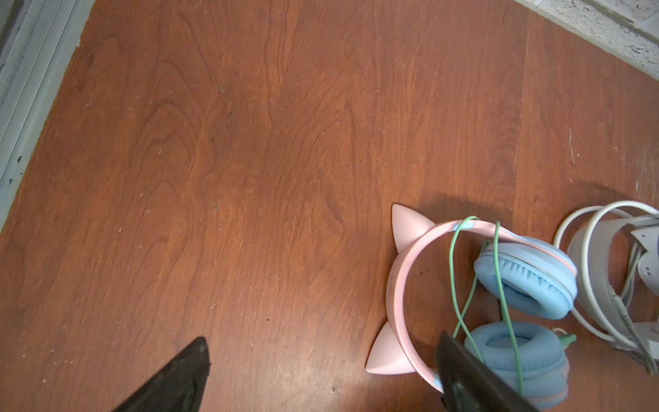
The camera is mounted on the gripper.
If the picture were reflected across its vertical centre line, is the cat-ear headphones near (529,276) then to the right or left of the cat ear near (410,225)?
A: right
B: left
B
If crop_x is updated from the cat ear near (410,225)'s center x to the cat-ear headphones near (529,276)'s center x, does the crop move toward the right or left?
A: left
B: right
B
